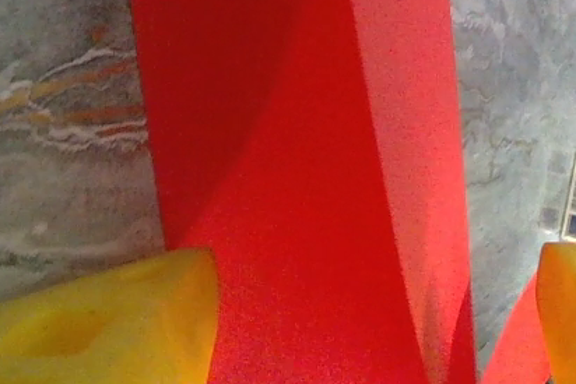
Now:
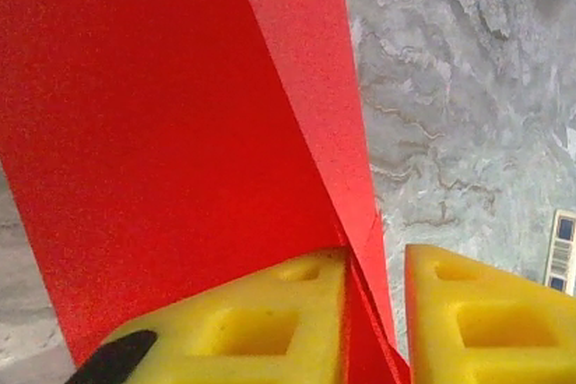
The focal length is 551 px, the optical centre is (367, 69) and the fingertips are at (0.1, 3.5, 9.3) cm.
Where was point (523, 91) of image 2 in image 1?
[560, 41]
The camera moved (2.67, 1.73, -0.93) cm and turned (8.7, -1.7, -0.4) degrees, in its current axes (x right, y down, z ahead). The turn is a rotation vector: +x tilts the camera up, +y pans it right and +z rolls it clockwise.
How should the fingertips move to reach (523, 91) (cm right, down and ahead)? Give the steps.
Same point in image 1: (560, 41)
Lens distortion: small
Corrected for the turn = (560, 41) rotated by (-8.7, 1.7, 0.4) degrees = (579, 126)
Shift in x = 579 − 523 = 56 px
Pixels from centre = 579 − 367 = 212 px
Depth = (focal length × move right − pixels from centre × move ahead) ÷ shift = (551 × 2.67 − 212 × (-0.93)) ÷ 56 = (1471.17 − (-197.16)) ÷ 56 = 1668.33 ÷ 56 = 29.8 cm
Right of the camera = (x − centre x) × depth ÷ focal length = (523 − 367) × 29.8 ÷ 551 = 8.4 cm
Down from the camera = (y − centre y) × depth ÷ focal length = (91 − 69) × 29.8 ÷ 551 = 1.2 cm
From the fingertips = (right, down, depth) − fingertips = (8.4, 1.2, 29.8) − (0.1, 3.5, 9.3) = (8.3, -2.3, 20.5) cm
Would closing now pinch that exact spot? no
